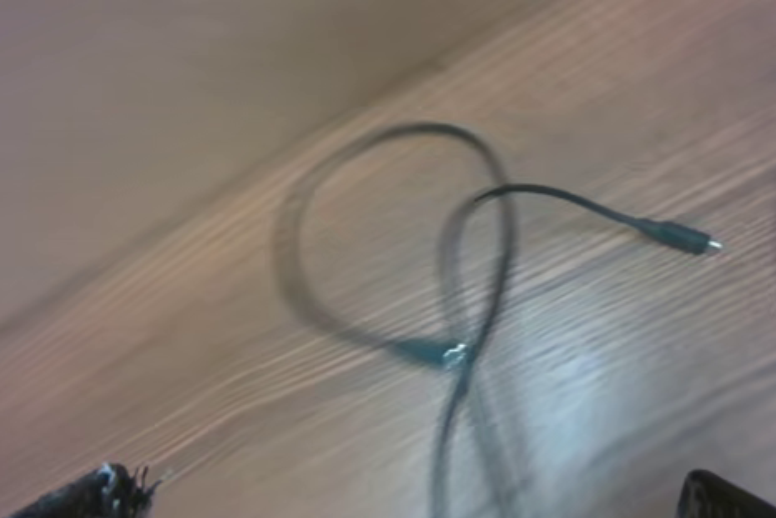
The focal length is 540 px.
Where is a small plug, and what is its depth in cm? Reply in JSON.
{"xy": [666, 232], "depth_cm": 28.7}
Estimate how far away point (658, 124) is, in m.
0.310
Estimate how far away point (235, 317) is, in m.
0.365
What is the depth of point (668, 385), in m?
0.272
